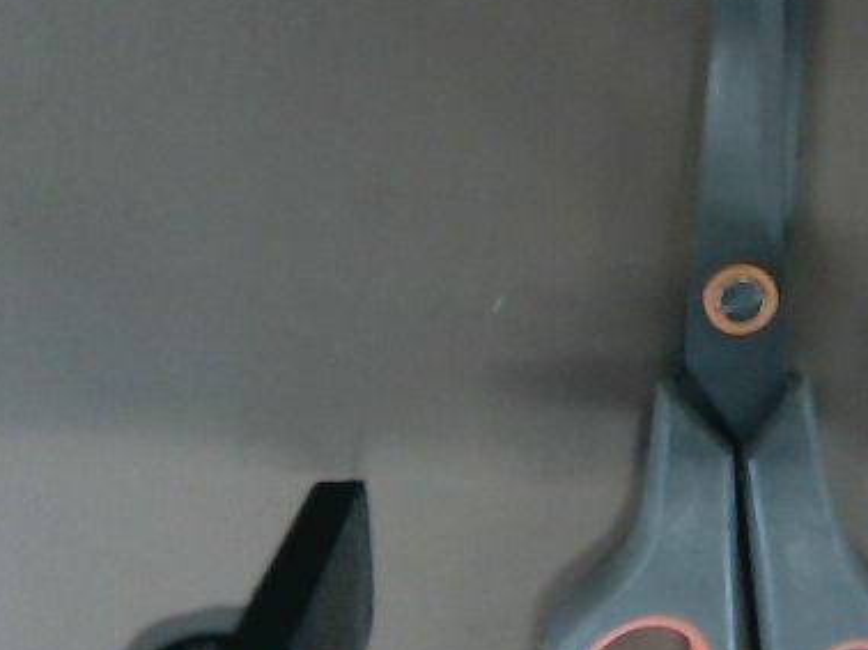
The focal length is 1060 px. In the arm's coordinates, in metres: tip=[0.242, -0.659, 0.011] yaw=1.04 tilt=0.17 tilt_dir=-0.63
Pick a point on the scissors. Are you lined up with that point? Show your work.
Scissors: at (735, 524)
Where the gripper would land: (659, 562)
Error right in the image ≈ 0.012 m
Error up in the image ≈ 0.006 m
Image right, in the arm's axes = (cos(yaw), sin(yaw)) = (cos(1.04), sin(1.04)) = (0.506, 0.862)
Image up, in the arm's axes = (-sin(yaw), cos(yaw)) = (-0.862, 0.506)
Move = error right · image right + error up · image up = 0.012 · (0.506, 0.862) + 0.006 · (-0.862, 0.506) = (0.001, 0.013) m
Target = tip + move = (0.242, -0.659) + (0.001, 0.013) = (0.243, -0.646) m
Distance to move = √(0.001² + 0.013²) = 0.013 m
Lined up (within 0.02 m)? 0.013 < 0.02, so yes
